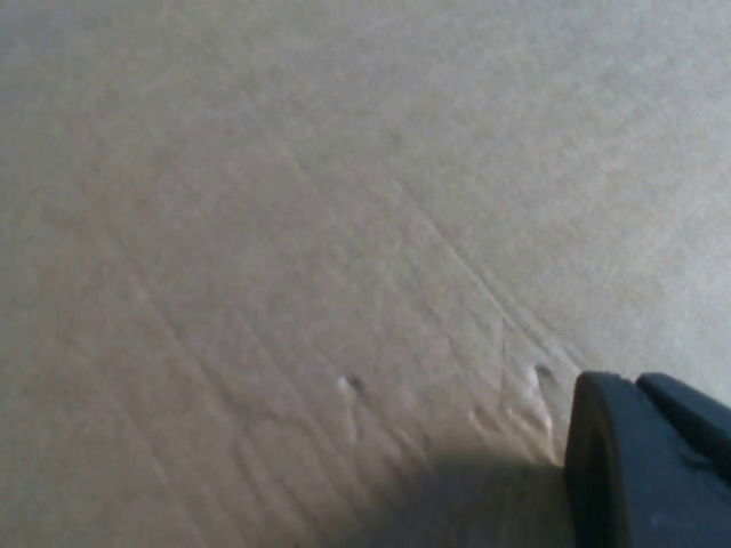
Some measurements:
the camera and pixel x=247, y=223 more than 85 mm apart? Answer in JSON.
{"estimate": true}

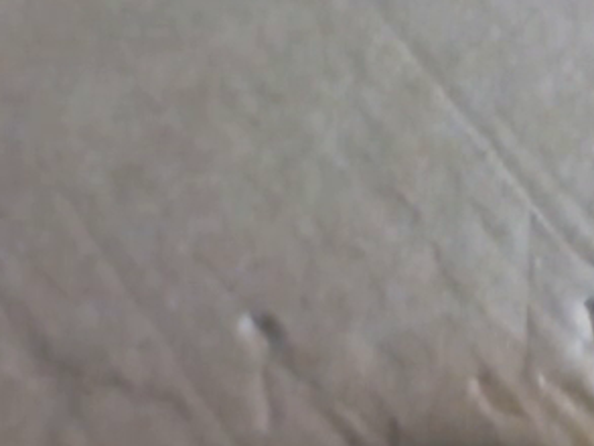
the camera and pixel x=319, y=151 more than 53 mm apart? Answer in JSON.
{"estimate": true}

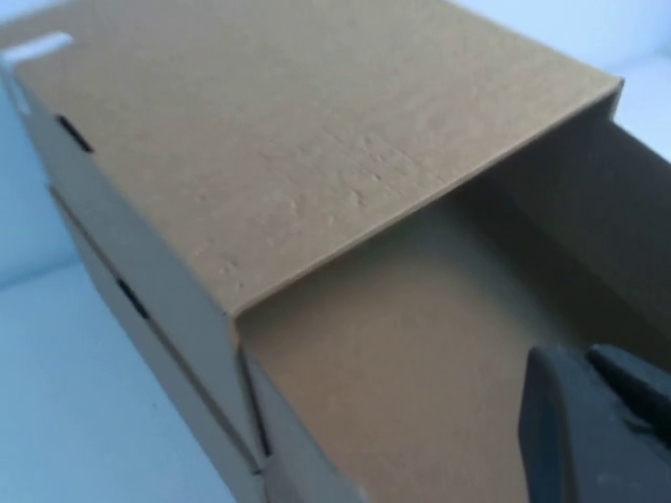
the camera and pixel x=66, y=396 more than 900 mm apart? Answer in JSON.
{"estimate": false}

